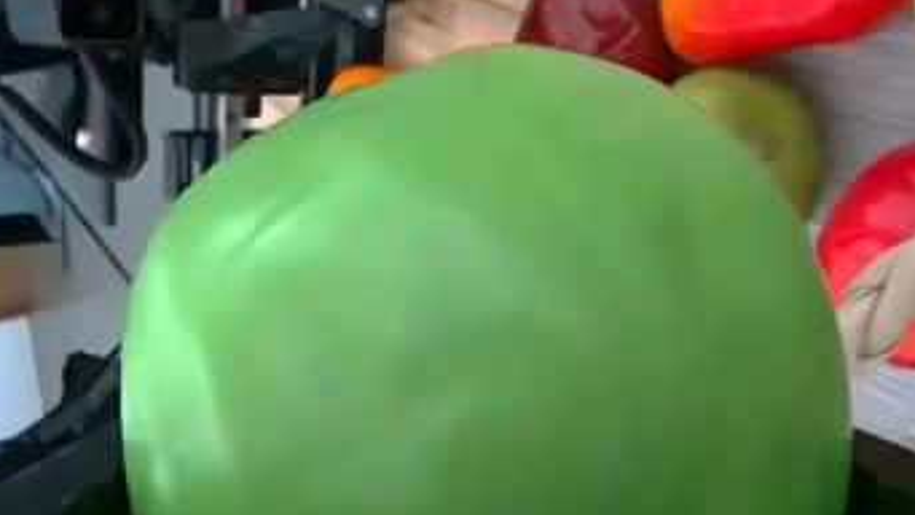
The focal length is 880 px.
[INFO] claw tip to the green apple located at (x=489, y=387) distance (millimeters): 39
